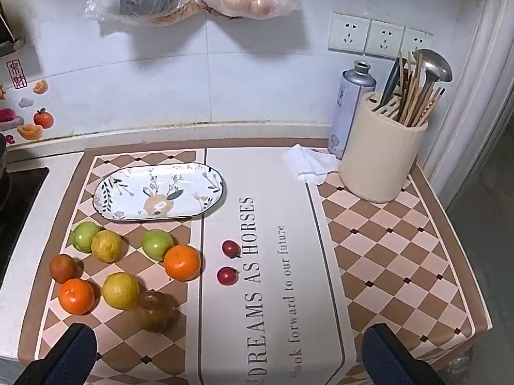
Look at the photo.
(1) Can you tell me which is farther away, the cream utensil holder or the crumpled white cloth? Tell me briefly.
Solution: The crumpled white cloth is further.
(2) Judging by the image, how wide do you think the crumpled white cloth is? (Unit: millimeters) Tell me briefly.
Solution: I'd put it at 116 mm.
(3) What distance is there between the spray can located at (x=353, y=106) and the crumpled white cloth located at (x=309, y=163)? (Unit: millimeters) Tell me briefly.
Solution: Somewhere around 167 mm.
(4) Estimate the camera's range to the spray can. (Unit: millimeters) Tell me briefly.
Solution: The spray can sits about 610 mm away.
